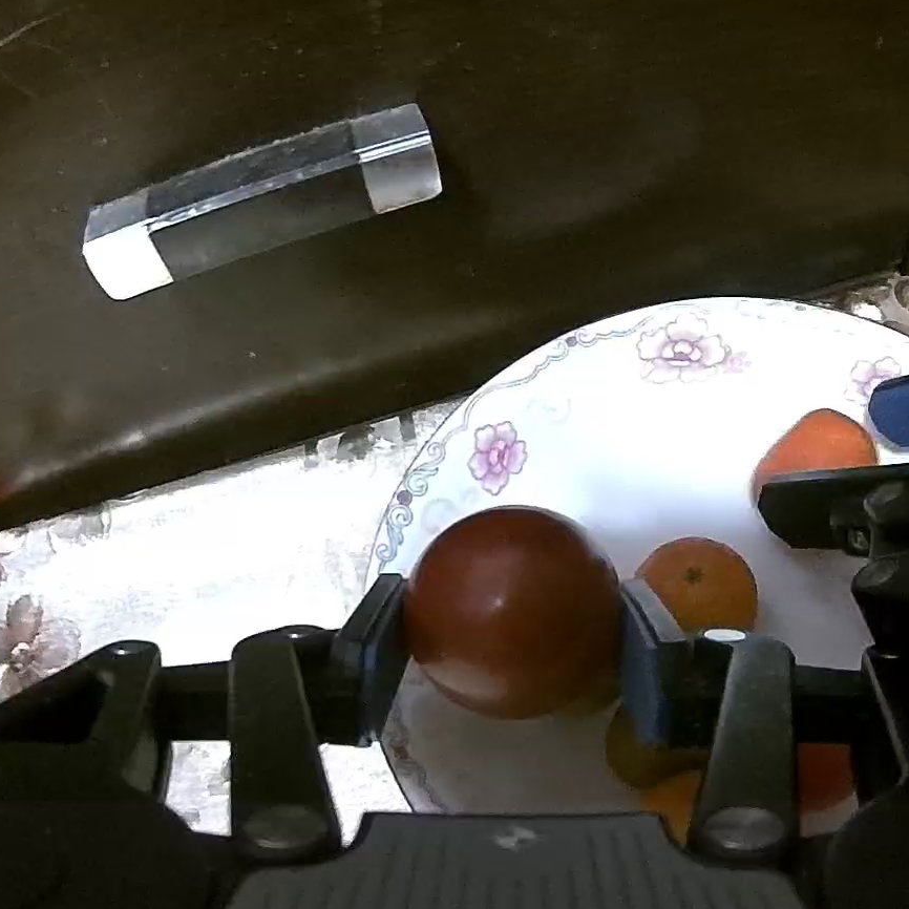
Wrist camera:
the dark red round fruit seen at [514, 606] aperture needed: 1.5 in.
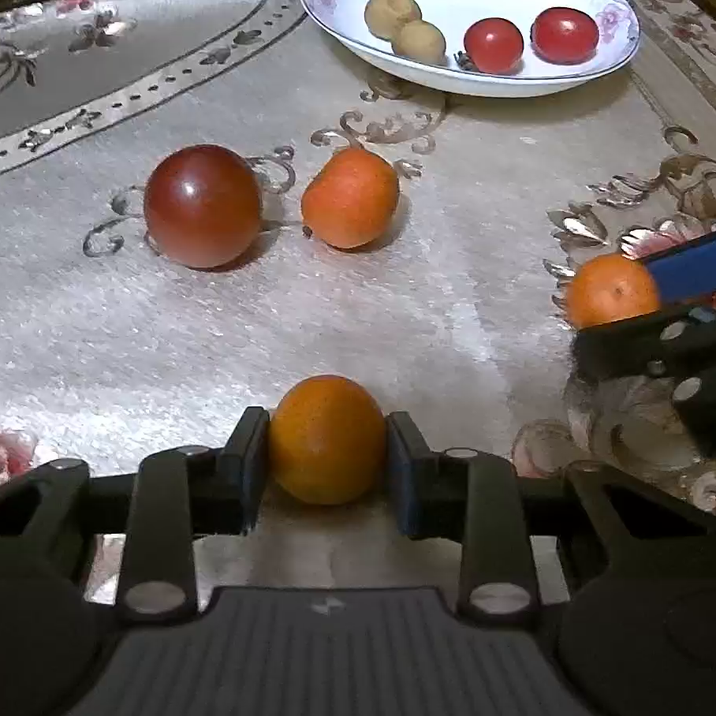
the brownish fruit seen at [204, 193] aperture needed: 1.5 in.
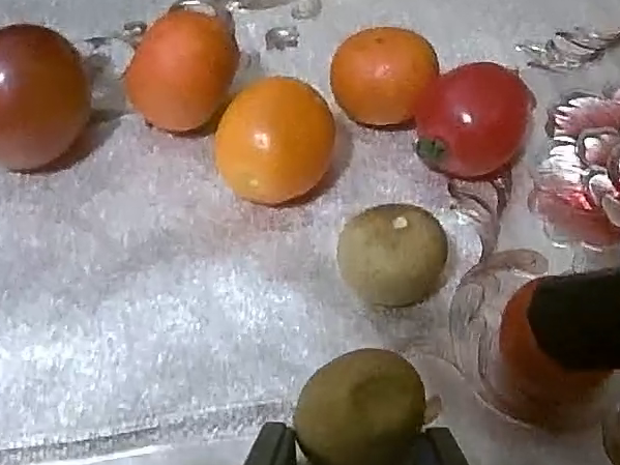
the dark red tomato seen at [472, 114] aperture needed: 1.2 in.
